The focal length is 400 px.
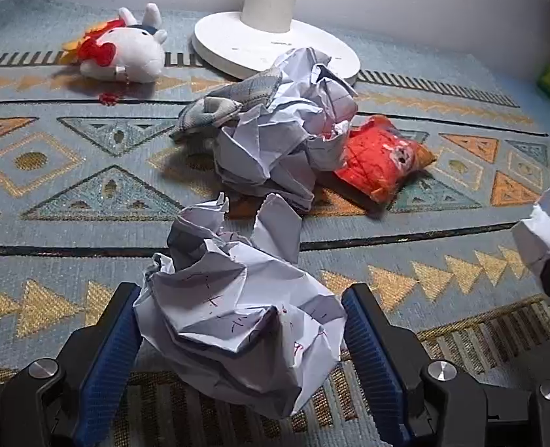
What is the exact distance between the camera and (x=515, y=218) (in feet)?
0.867

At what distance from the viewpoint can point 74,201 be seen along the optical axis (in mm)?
183

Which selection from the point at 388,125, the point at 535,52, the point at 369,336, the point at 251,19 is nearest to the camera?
the point at 369,336

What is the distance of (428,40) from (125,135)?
441 mm

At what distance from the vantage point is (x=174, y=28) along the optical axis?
35.1 centimetres

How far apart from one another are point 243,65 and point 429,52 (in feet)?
1.064

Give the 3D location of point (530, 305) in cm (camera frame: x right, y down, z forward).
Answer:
(15.5, 5.3, 20.6)

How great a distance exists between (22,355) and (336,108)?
0.208 meters

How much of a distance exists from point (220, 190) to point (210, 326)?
0.403 ft

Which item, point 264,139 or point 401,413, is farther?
point 264,139

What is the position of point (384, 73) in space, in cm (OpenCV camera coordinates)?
(11.7, -15.4, 39.0)

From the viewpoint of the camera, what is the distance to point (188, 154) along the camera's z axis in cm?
22.8

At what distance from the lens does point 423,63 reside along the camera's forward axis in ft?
1.495

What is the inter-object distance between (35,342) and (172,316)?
7.5cm

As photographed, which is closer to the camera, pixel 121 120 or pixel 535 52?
pixel 121 120

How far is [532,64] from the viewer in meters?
0.554

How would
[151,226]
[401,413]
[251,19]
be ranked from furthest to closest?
[251,19]
[151,226]
[401,413]

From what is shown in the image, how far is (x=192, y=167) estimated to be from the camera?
221 millimetres

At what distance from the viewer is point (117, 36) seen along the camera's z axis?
24.0cm

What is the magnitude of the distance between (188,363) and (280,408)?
0.027 meters

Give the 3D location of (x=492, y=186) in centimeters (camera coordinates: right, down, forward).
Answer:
(17.5, -2.6, 28.8)

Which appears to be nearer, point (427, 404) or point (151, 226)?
point (427, 404)

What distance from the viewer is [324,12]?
425 millimetres
